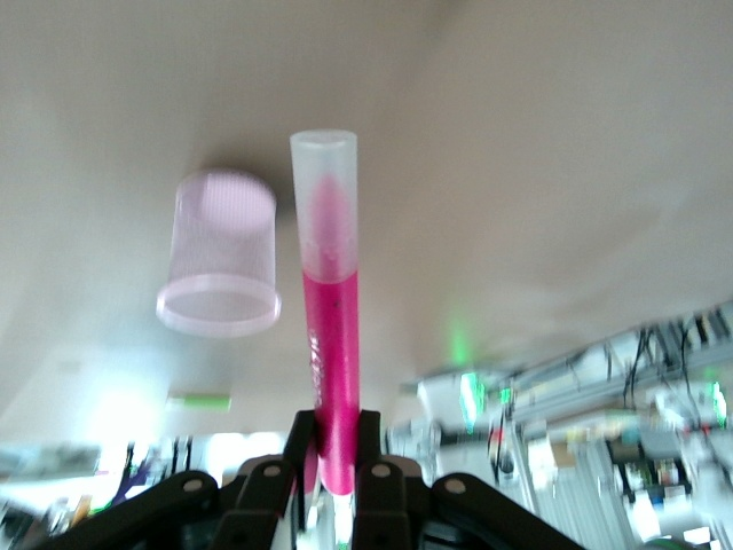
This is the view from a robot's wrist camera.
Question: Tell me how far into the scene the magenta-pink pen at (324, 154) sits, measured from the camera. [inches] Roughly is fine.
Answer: 4 inches

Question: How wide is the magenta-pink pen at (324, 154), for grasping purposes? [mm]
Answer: 14 millimeters

